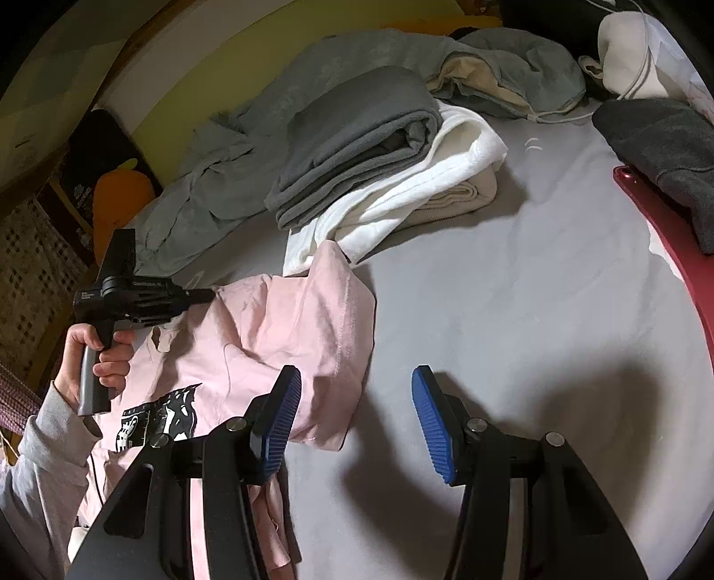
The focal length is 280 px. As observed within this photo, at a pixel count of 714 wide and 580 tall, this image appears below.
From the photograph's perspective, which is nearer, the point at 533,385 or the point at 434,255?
the point at 533,385

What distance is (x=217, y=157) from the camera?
0.566 m

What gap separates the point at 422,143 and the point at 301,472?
8.54 inches

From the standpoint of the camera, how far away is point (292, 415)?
3.91 inches

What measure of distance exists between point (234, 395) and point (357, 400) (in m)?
0.102

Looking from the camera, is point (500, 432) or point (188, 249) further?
point (188, 249)

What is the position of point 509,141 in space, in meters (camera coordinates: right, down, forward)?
(0.165, -0.172, 0.225)

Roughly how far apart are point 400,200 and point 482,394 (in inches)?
5.23

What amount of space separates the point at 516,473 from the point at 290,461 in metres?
0.124

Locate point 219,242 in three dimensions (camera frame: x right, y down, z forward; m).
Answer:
(-0.299, -0.126, 0.538)

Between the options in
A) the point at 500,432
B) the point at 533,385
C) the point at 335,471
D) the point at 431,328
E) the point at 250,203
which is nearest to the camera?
the point at 500,432

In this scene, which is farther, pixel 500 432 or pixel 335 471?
pixel 335 471

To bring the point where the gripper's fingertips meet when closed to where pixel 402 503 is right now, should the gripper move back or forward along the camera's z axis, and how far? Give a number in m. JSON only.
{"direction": "back", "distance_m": 0.030}

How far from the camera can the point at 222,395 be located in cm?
19.7

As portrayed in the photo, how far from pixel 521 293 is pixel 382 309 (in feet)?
0.296

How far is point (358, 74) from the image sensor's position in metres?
0.439

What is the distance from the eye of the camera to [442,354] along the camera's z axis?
0.140m

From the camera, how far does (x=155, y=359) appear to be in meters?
0.327

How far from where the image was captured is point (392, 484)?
0.107 m

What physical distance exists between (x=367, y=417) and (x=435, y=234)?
0.466 ft

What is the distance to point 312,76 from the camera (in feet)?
1.730

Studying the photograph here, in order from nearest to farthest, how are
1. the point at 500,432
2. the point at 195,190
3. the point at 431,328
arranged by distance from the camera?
the point at 500,432 < the point at 431,328 < the point at 195,190

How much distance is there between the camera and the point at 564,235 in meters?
0.133

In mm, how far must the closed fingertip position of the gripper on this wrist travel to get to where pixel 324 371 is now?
23

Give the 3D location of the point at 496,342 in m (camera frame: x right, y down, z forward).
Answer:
(0.071, 0.022, 0.127)

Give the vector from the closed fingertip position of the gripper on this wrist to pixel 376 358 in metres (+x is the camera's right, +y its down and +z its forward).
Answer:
(0.011, -0.002, 0.030)

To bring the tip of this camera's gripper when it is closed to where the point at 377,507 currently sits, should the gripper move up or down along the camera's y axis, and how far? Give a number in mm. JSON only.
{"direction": "down", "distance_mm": 61}
